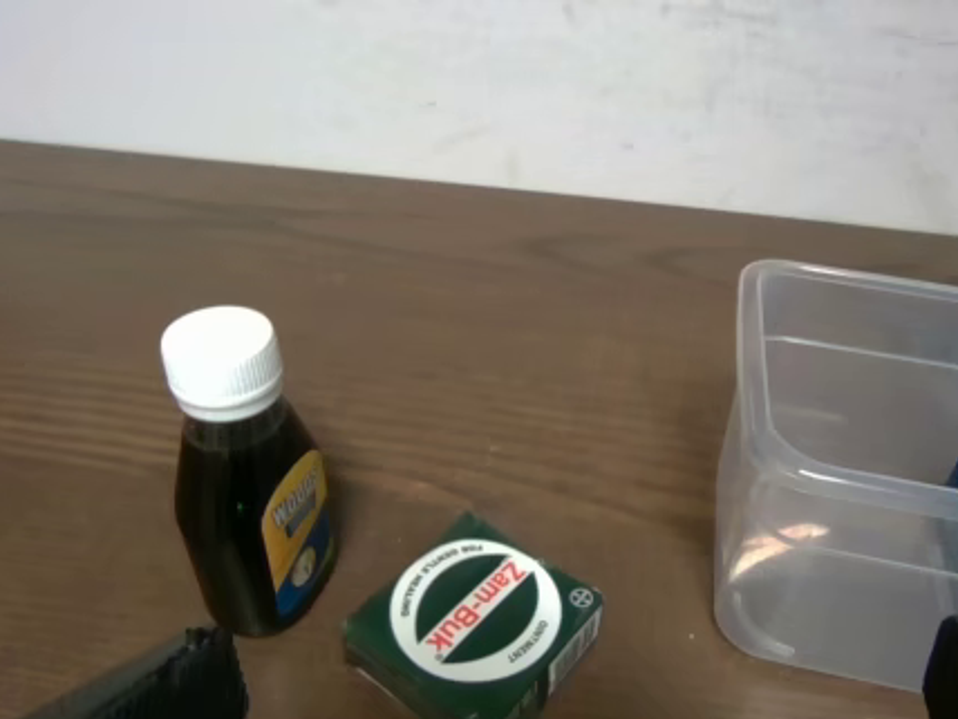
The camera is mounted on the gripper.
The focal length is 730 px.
end effector approach distance the white cap: 4 inches
lateral correction for the green Zam-Buk box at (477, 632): 1 inch to the left
left or right from the fingertips to the container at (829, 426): right
lateral correction for the white cap: left
